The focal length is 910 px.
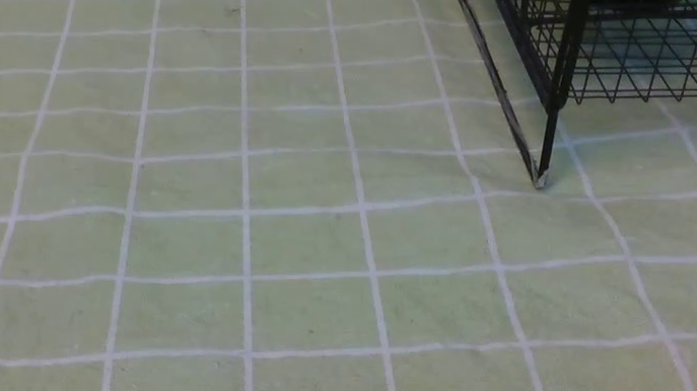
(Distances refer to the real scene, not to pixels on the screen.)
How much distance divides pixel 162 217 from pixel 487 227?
0.414 ft

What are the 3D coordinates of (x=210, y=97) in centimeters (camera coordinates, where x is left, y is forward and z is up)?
(6.4, 42.6, 4.5)

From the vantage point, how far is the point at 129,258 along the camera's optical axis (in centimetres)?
33.4

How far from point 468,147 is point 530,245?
67 millimetres

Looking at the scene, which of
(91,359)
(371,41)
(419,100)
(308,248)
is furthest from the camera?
(371,41)

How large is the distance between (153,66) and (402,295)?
19.2cm

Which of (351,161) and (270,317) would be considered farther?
(351,161)

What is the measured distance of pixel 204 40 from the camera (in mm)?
467

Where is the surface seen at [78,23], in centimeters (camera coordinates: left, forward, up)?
(14.0, 47.6, 8.9)

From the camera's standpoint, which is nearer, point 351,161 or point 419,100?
point 351,161

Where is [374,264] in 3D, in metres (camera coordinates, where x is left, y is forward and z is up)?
(-0.010, 0.338, -0.026)

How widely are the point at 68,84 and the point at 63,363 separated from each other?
17.9 cm

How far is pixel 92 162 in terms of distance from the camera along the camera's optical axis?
38.1 cm

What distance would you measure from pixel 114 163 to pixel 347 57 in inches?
5.35

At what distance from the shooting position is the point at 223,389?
28.7 cm

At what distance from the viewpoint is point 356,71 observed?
1.470 ft

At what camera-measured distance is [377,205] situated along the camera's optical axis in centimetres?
36.6

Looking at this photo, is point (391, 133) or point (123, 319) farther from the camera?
point (391, 133)

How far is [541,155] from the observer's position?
0.39 metres

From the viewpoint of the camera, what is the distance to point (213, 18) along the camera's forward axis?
0.48m

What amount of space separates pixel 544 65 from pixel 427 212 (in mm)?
75

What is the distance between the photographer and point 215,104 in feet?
1.38

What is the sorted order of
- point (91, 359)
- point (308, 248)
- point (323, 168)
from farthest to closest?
point (323, 168) → point (308, 248) → point (91, 359)
